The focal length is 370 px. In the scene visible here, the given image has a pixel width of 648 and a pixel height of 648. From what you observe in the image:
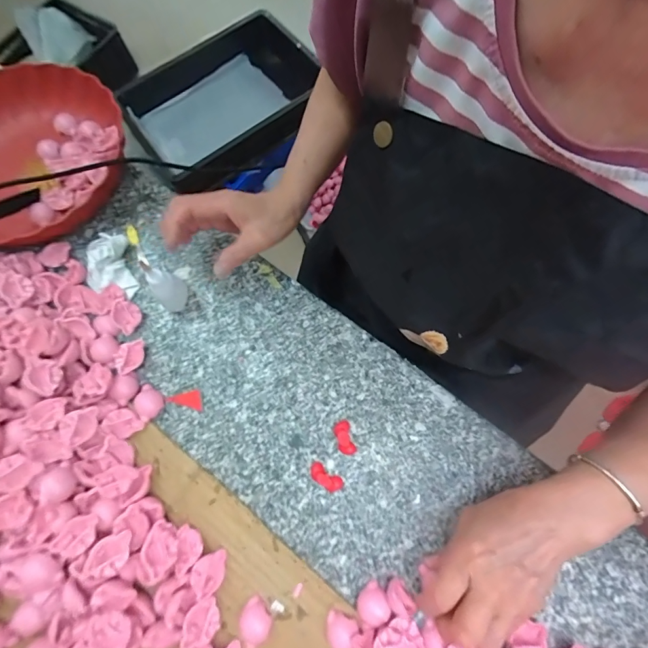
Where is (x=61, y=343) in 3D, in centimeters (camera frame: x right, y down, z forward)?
(-25.5, 1.9, 36.0)

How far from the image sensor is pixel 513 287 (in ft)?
0.806

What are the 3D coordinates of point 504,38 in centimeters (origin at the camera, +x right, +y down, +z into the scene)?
(8.9, -14.1, 18.2)

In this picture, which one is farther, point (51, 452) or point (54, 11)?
point (54, 11)

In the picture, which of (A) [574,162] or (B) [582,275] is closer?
(A) [574,162]

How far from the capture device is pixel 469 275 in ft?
0.862

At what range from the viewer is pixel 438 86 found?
0.218 meters

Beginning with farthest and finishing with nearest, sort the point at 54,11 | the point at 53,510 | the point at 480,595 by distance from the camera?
the point at 54,11, the point at 53,510, the point at 480,595

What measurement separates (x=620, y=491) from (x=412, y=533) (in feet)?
0.556

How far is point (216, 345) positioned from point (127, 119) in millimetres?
1221

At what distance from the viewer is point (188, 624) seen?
30.8 centimetres

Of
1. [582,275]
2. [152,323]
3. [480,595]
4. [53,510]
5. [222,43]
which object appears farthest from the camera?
[222,43]

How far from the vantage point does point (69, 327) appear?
0.388 metres

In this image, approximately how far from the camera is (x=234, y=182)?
1199mm

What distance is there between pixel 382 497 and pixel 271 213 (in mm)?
296

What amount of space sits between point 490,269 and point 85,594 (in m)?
0.403

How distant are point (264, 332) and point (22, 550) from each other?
282 millimetres

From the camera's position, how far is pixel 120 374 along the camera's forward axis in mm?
378

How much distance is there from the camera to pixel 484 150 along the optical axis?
0.219 metres

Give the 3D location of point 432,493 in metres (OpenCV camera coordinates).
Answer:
(0.102, 0.160, 0.347)

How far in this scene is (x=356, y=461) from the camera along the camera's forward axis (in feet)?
1.176

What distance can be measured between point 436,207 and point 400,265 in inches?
2.01

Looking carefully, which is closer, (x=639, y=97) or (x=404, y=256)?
(x=639, y=97)
